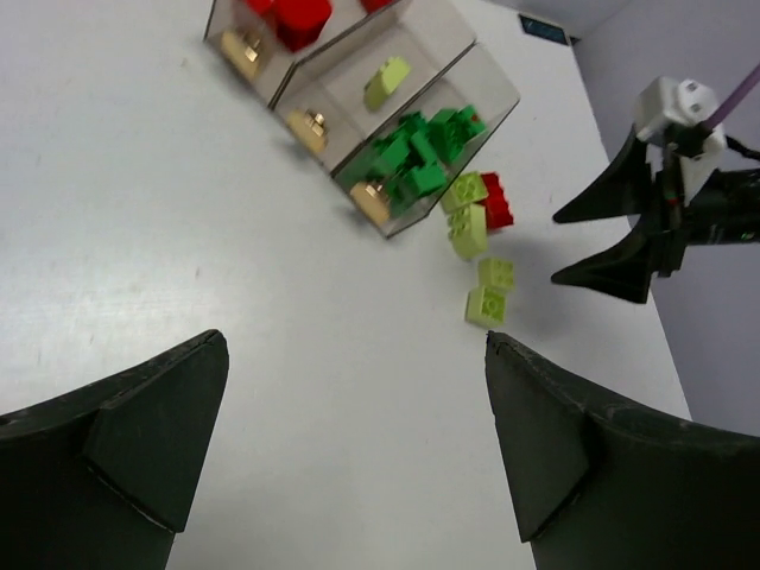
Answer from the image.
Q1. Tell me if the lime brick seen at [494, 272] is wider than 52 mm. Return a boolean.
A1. false

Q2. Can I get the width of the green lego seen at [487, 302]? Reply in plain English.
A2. I'd say 40 mm.

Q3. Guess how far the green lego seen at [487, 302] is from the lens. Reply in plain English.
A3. It's roughly 460 mm from the lens.

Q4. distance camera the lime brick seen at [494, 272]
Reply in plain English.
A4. Maybe 480 mm.

